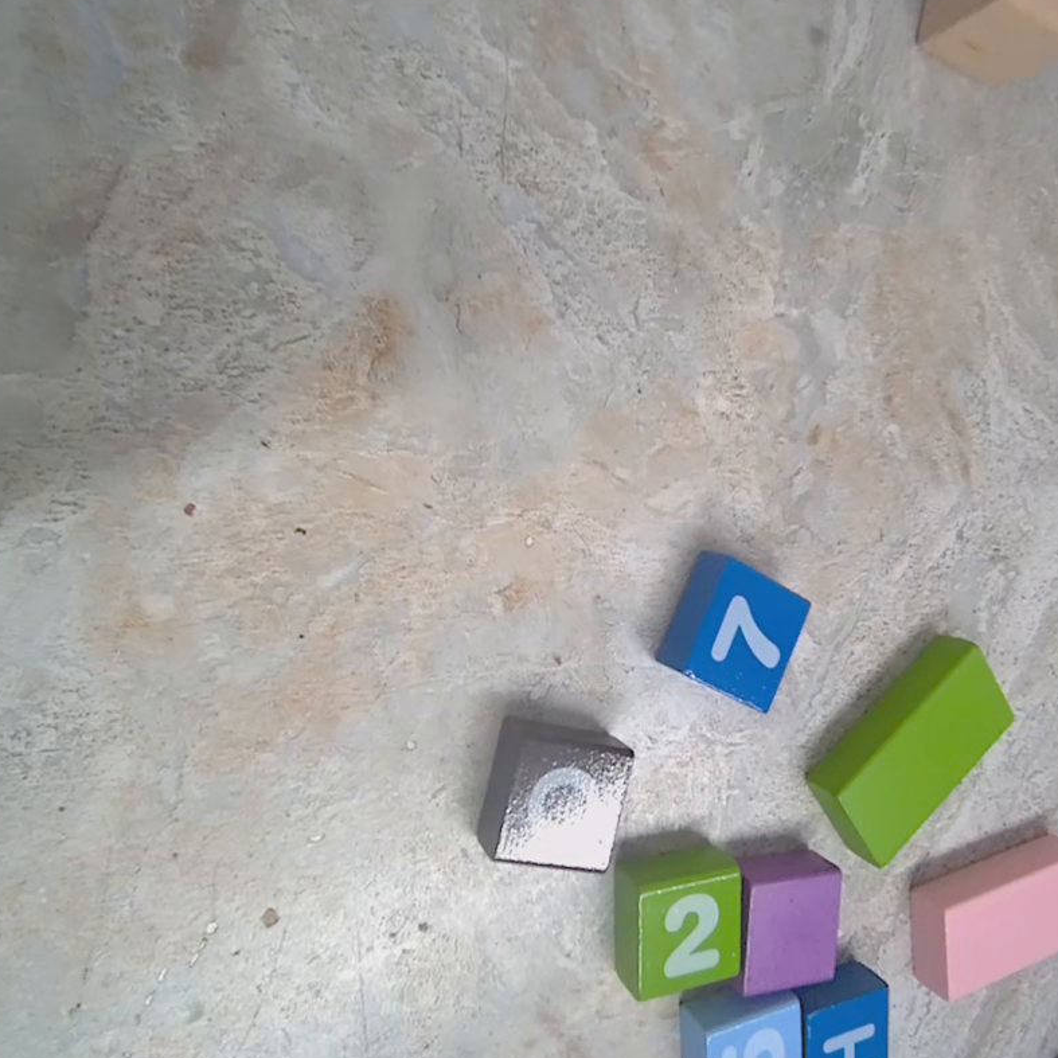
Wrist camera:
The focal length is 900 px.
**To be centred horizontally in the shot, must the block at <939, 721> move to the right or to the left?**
Left.

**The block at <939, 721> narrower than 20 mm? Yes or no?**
No.

